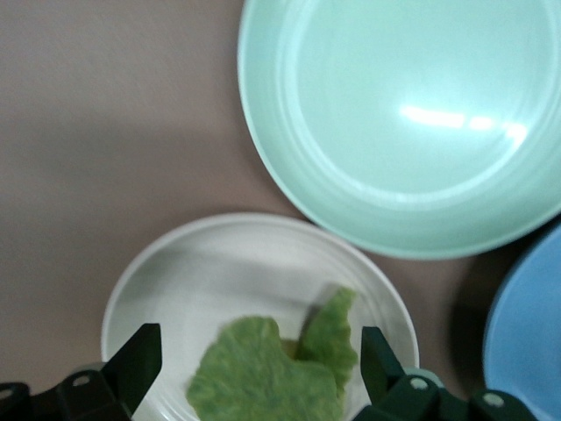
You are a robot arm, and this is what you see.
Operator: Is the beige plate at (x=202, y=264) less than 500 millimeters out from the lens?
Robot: yes
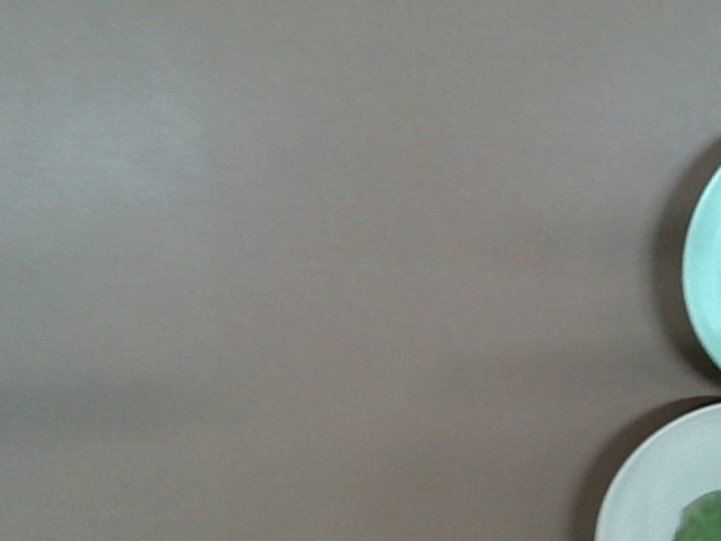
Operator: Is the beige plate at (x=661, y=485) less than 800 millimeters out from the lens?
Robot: yes
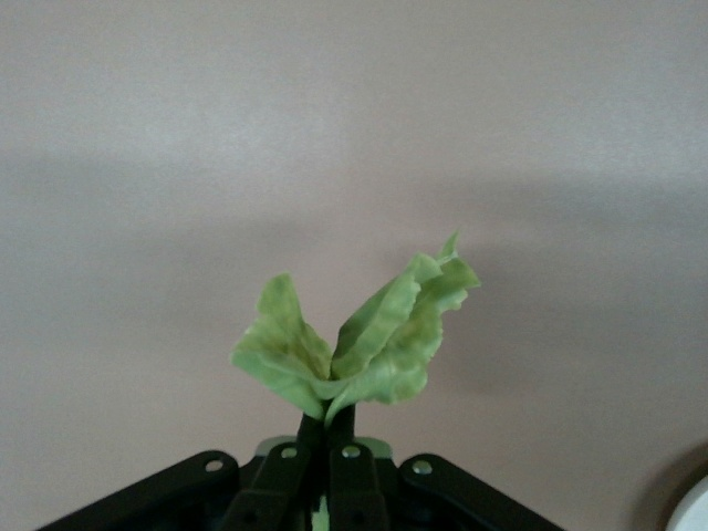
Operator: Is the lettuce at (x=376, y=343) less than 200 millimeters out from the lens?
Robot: yes
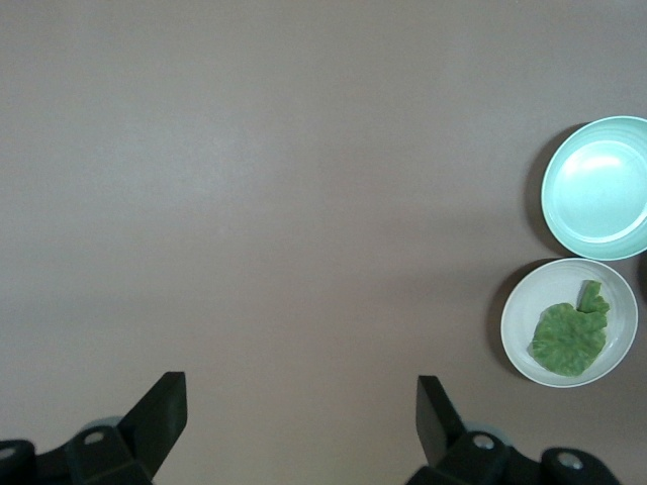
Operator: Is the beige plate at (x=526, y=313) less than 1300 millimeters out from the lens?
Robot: yes
